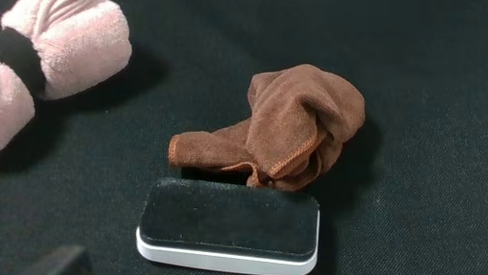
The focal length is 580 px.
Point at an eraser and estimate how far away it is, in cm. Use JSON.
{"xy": [229, 226], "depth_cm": 40.9}
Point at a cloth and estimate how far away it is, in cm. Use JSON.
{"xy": [289, 127], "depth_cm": 41.4}
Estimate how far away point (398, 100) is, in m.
0.560
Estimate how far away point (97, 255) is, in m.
0.417
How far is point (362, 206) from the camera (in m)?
0.469
